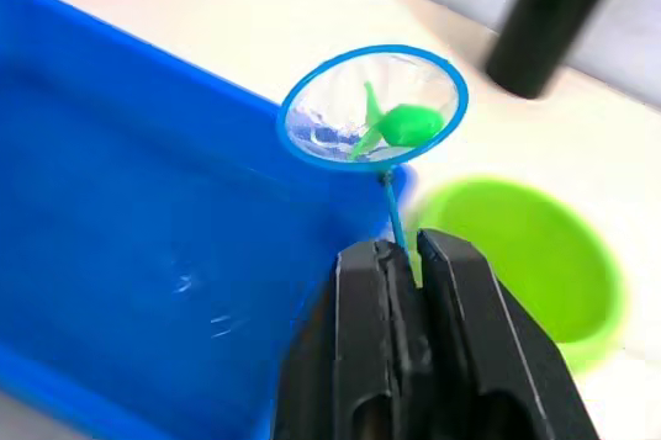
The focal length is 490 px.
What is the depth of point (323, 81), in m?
0.19
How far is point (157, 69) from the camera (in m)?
0.28
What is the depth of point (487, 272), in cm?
7.4
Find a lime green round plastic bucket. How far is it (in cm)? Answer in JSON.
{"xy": [543, 252], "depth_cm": 26.2}
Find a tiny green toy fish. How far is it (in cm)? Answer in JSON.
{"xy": [408, 126], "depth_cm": 18.6}
